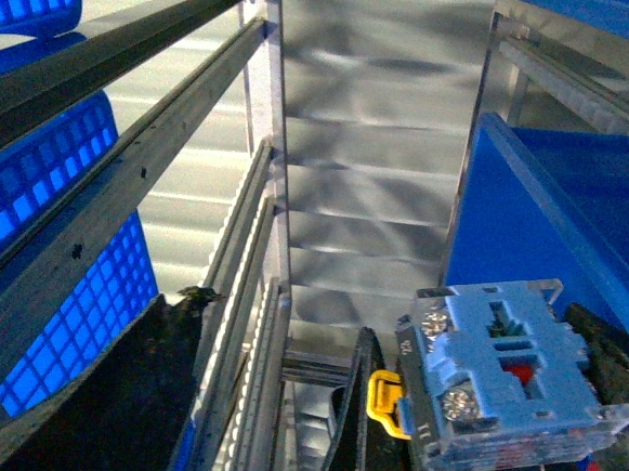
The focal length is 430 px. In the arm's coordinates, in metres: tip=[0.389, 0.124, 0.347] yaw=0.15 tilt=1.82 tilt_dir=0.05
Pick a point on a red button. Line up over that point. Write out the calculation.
Red button: at (523, 373)
Spot straight below the gripper: (423, 320)
Offset right in the picture ≈ -0.010 m (as if seen from straight overhead; perspective puts the point's pixel right of the landing spot)
Offset up in the picture ≈ 0.001 m
Picture right, in the arm's axes = (cos(yaw), sin(yaw)) = (cos(0.15), sin(0.15)) = (0.989, 0.149)
Picture up, in the arm's axes = (-sin(yaw), cos(yaw)) = (-0.149, 0.989)
Move = offset right × picture right + offset up × picture up = -0.010 × (0.989, 0.149) + 0.001 × (-0.149, 0.989) = (-0.010, -0.001) m
Goal = tip + move = (0.389, 0.124) + (-0.010, -0.001) = (0.379, 0.123) m
Distance to move = √((-0.010)² + (-0.001)²) = 0.010 m
Lined up to begin with (within 0.02 m)? 0.010 < 0.02, so yes
